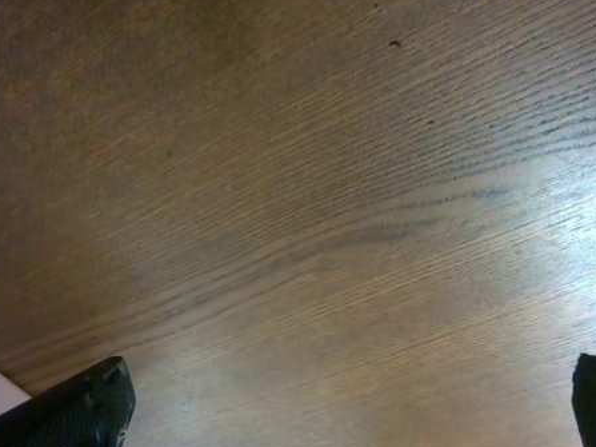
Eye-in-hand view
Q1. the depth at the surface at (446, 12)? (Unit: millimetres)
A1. Close to 161 mm.

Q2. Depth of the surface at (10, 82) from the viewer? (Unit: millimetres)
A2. It's roughly 193 mm from the lens.

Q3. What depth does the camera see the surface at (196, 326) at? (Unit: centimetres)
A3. Looks like 25.5 cm.

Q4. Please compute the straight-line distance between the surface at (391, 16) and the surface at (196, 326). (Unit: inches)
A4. Around 7.5 in.

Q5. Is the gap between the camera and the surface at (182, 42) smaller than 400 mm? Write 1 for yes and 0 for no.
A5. 1

